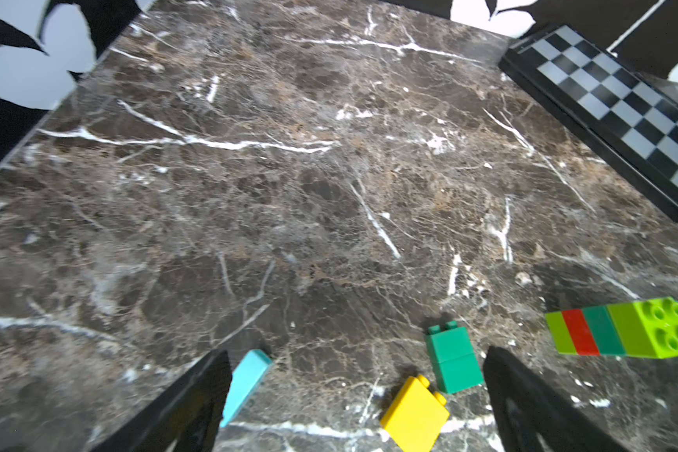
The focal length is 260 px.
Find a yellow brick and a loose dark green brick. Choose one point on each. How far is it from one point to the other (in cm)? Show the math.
Yellow brick: at (415, 415), depth: about 18.5 cm
Loose dark green brick: at (454, 359), depth: about 20.4 cm
Offset in the image plane: about 4.4 cm
Depth offset = 20.4 - 18.5 = 1.9 cm
Total distance = sqrt(offset in the image plane^2 + depth offset^2) = sqrt(4.4^2 + 1.9^2) = 4.8 cm
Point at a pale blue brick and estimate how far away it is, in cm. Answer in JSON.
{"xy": [245, 382], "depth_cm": 16.7}
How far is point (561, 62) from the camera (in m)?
0.36
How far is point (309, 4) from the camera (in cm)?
39.3
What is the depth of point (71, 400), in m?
0.18
